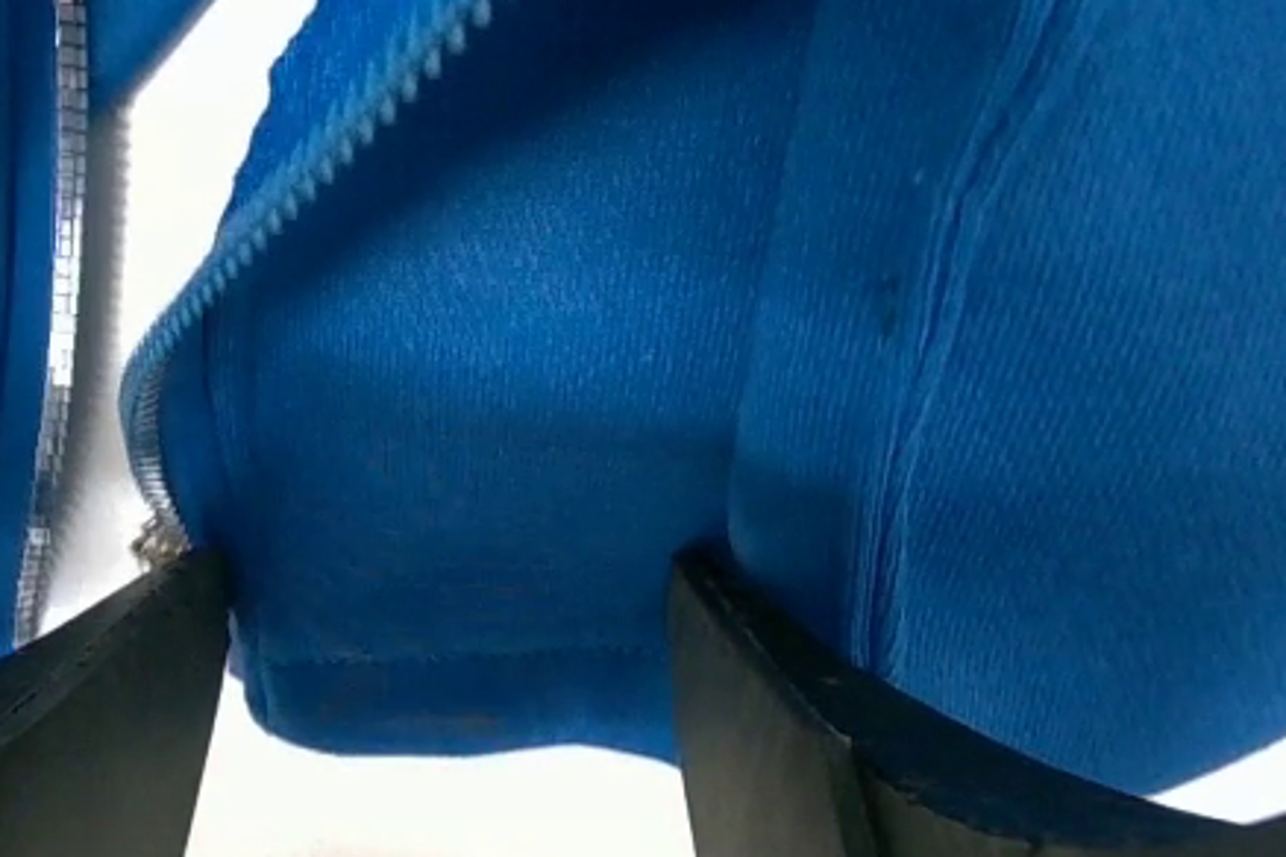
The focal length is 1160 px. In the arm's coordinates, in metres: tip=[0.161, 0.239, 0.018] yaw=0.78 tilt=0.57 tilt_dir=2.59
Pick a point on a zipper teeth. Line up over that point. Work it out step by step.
Zipper teeth: pixel (462, 19)
Going straight down, the gripper lands at: (442, 582)
Error right in the picture: about 0.007 m
Error up in the picture: about 0.068 m
Picture right, in the arm's axes = (cos(yaw), sin(yaw)) = (cos(0.78), sin(0.78)) = (0.711, 0.703)
Picture up, in the arm's axes = (-sin(yaw), cos(yaw)) = (-0.703, 0.711)
Move = error right * picture right + error up * picture up = 0.007 * (0.711, 0.703) + 0.068 * (-0.703, 0.711) = (-0.043, 0.053) m
Target = tip + move = (0.161, 0.239) + (-0.043, 0.053) = (0.118, 0.292) m
Length of the move = sqrt((-0.043)^2 + 0.053^2) = 0.068 m
Lined up before moving (within 0.02 m)? 0.068 >= 0.02, so no
